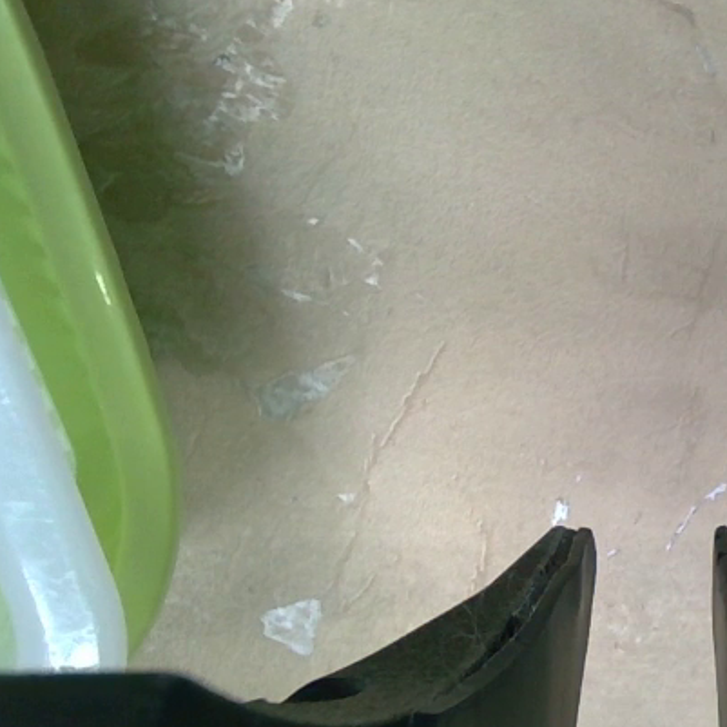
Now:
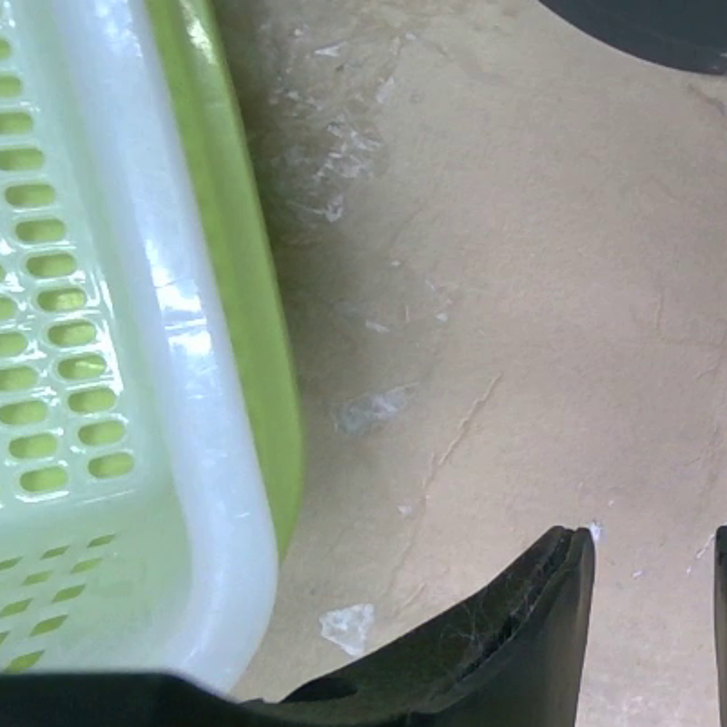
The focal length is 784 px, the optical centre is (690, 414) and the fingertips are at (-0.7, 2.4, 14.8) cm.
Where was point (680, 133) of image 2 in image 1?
[642, 49]
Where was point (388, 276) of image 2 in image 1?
[305, 236]
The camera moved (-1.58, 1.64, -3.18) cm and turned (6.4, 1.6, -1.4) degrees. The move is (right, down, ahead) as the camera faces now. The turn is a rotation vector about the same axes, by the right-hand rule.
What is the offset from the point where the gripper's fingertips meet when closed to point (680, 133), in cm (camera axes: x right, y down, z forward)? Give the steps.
Match in image 1: (642, 49)
Lens distortion: small
Without the rotation = (642, 49) rotated by (-6.4, -1.6, 1.4) degrees = (630, 149)
Shift in x = 630 − 680 = -50 px
Pixels from centre = 630 − 690 = -60 px
Depth = (focal length × move right − pixels from centre × move ahead) ÷ shift = (784 × (-1.58) − (-60) × (-3.18)) ÷ (-50) = (-1238.72 − 190.8) ÷ (-50) = -1429.52 ÷ (-50) = 28.6 cm
Right of the camera = (x − centre x) × depth ÷ focal length = (680 − 690) × 28.6 ÷ 784 = -0.4 cm
Down from the camera = (y − centre y) × depth ÷ focal length = (133 − 414) × 28.6 ÷ 784 = -10.3 cm
From the fingertips = (right, down, depth) − fingertips = (-0.4, -10.3, 28.6) − (-0.7, 2.4, 14.8) = (0.3, -12.7, 13.8) cm
Would closing now pinch that exact spot? no
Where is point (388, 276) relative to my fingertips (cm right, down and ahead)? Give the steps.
Match in image 1: (305, 236)
Lens distortion: small
Without the rotation = (305, 236) rotated by (-6.4, -1.6, 1.4) degrees = (289, 315)
Shift in x = 289 − 388 = -99 px
Pixels from centre = 289 − 690 = -401 px
Depth = (focal length × move right − pixels from centre × move ahead) ÷ shift = (784 × (-1.58) − (-401) × (-3.18)) ÷ (-99) = (-1238.72 − 1275.18) ÷ (-99) = -2513.9 ÷ (-99) = 25.4 cm
Right of the camera = (x − centre x) × depth ÷ focal length = (388 − 690) × 25.4 ÷ 784 = -9.8 cm
Down from the camera = (y − centre y) × depth ÷ focal length = (276 − 414) × 25.4 ÷ 784 = -4.5 cm
From the fingertips = (right, down, depth) − fingertips = (-9.8, -4.5, 25.4) − (-0.7, 2.4, 14.8) = (-9.1, -6.9, 10.6) cm
Would closing now pinch that exact spot? no
